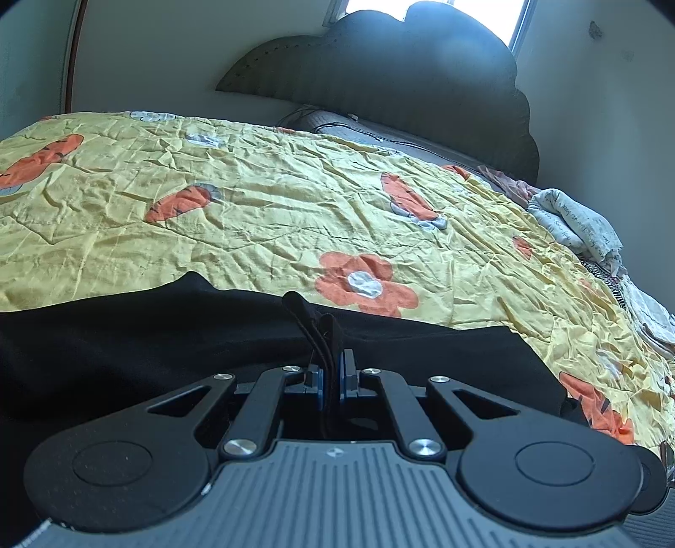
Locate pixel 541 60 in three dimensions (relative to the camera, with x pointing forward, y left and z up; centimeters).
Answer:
(128.1, -131.5, 140.5)

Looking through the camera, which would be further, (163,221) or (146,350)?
(163,221)

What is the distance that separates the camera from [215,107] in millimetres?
1154

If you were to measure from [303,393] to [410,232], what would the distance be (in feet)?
1.138

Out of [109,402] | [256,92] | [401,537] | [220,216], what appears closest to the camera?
[401,537]

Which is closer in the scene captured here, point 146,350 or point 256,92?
point 146,350

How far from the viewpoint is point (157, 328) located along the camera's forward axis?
16.5cm

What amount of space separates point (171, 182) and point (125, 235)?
0.120 metres

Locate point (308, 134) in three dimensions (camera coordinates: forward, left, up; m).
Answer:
(0.669, 0.059, 0.340)

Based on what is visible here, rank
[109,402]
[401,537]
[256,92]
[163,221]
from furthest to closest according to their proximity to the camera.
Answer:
[256,92] > [163,221] > [109,402] > [401,537]

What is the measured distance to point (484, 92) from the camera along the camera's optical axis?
1.355m

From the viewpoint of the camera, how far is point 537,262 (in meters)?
0.511

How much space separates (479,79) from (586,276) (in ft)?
4.236

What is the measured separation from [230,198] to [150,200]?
3.59 inches

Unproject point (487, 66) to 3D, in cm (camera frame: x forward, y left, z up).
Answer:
(125.3, -82.7, 116.4)

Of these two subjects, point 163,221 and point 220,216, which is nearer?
point 163,221

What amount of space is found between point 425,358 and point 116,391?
18.8 centimetres

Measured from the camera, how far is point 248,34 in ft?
3.213

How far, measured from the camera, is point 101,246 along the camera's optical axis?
211 millimetres

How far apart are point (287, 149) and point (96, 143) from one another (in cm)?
34.4

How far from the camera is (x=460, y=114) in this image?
1.418 meters

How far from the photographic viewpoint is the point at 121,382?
124 mm

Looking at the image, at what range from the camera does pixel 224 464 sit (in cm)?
5.3
